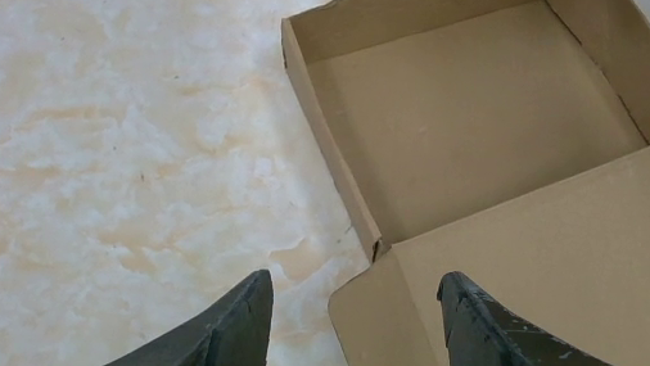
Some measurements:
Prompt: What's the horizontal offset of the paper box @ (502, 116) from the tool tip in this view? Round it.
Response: 11 centimetres to the right

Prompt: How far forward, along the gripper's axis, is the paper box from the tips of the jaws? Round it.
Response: about 25 centimetres

